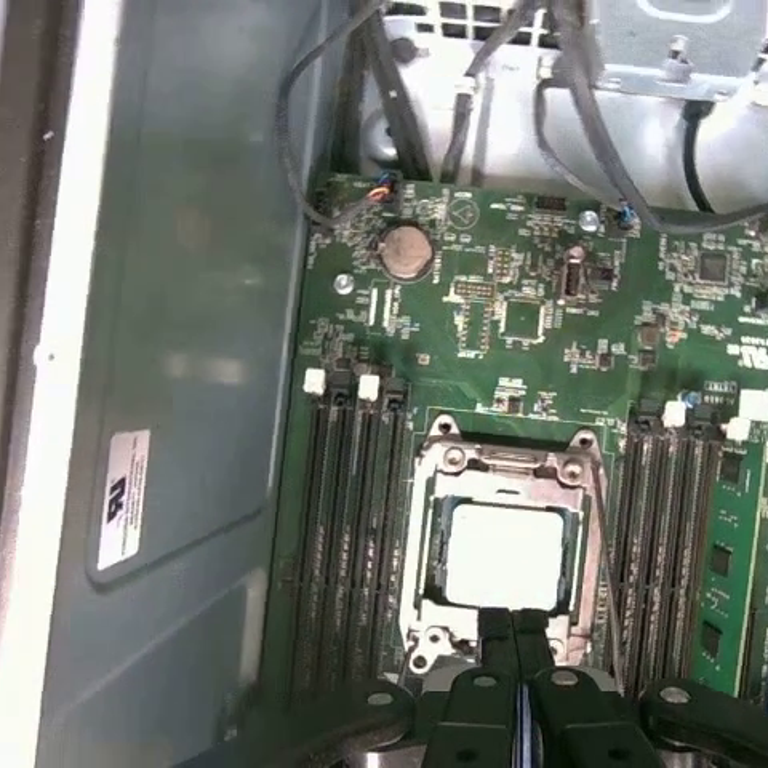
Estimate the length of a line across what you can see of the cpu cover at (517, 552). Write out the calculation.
Real size ≈ 7.9 cm
Edges: (406, 541), (605, 562)
Size in pixels = sqrt((605 - 406)^2 + (562 - 541)^2) = 200 px
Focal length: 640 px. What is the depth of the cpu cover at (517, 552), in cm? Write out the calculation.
Distance = focal length * real size / size in pixels = 640 * 7.9 / 200 = 25.3 cm
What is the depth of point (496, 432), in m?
0.253
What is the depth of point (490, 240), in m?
0.254
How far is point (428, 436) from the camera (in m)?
0.250
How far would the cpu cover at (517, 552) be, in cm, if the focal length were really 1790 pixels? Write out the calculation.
Distance = focal length * real size / size in pixels = 1790 * 7.9 / 200 = 70.7 cm
